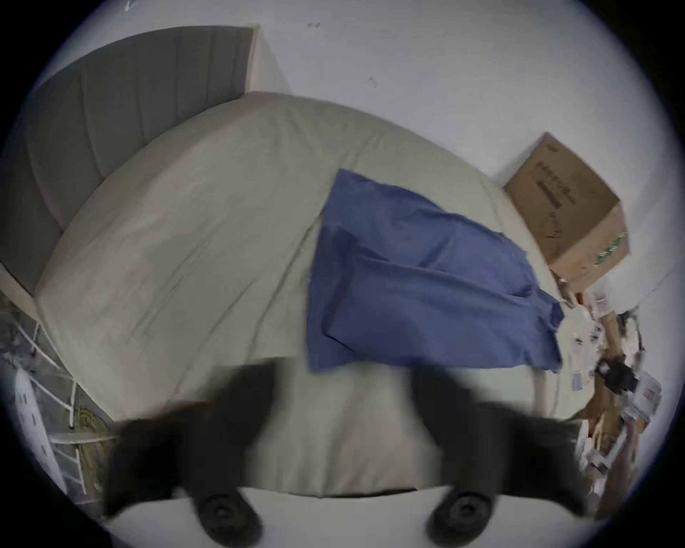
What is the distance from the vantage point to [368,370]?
0.193m

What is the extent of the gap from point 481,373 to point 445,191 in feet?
1.525

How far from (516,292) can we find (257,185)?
0.540 meters

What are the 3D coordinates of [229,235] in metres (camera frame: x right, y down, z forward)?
(-0.143, -0.050, 0.227)

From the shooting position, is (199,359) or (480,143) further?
(480,143)

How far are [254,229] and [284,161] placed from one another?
0.187 meters

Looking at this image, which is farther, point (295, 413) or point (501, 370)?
point (501, 370)

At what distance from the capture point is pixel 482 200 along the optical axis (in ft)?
1.862

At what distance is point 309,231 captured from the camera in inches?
10.44

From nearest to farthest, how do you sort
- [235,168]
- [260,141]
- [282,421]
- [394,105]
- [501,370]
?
1. [282,421]
2. [501,370]
3. [235,168]
4. [260,141]
5. [394,105]

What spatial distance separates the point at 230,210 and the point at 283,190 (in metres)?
0.091

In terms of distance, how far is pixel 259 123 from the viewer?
41.6 centimetres

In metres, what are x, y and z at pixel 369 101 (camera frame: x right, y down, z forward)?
(0.125, -0.808, 0.710)

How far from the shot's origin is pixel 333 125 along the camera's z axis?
0.509 metres

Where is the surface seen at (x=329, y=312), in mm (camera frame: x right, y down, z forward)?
(-15, 40, 212)

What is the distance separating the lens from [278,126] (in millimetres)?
423

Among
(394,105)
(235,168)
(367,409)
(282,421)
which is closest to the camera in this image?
(282,421)

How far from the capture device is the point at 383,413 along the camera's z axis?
0.566 feet

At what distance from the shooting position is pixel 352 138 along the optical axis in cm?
48.5

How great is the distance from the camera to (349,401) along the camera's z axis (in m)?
0.172

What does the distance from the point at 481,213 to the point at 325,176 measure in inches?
18.32

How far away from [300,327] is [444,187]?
528 mm

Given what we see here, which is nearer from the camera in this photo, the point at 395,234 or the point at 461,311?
the point at 461,311
